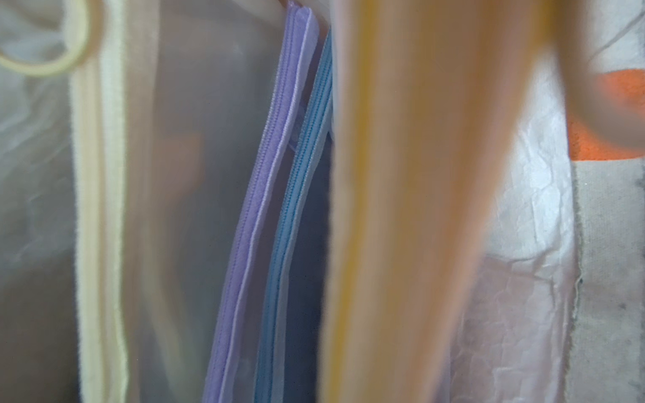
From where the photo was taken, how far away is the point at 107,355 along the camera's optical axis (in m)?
0.084

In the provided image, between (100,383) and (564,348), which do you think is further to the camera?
(564,348)

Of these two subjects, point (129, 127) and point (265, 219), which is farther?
point (265, 219)

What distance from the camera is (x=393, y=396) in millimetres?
121

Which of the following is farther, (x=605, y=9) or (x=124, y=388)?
(x=605, y=9)

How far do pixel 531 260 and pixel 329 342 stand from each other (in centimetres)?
13.2

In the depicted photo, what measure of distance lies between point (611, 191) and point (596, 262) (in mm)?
36

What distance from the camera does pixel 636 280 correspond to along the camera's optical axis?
12.7 centimetres

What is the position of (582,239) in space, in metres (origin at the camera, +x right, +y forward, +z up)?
(0.145, 0.145, -0.020)

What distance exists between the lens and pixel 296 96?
103 mm

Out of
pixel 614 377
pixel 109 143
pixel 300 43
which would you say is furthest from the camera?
pixel 614 377

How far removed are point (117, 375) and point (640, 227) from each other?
0.220 metres

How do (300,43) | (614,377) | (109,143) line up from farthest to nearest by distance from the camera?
(614,377) → (300,43) → (109,143)

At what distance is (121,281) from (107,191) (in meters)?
0.024

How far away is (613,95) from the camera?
4.64 inches

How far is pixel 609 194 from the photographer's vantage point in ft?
0.436

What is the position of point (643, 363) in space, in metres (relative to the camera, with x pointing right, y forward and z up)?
(0.149, 0.121, -0.070)

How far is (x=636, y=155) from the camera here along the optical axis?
0.122 metres

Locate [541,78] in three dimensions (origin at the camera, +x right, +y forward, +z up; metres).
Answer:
(0.112, 0.132, 0.059)

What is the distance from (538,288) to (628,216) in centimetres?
5.7

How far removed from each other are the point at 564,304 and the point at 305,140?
164 millimetres

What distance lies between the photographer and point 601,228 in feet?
0.452

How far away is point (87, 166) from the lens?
69 mm
